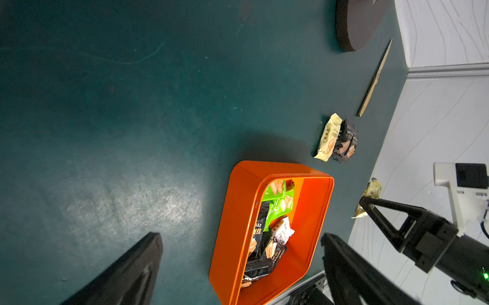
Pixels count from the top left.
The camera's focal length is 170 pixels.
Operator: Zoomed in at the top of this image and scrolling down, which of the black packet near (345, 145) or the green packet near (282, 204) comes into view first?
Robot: The black packet.
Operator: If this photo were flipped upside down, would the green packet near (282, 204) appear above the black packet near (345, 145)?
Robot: Yes.
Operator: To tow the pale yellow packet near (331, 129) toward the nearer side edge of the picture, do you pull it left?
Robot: No.
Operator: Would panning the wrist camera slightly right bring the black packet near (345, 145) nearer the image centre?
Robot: Yes.
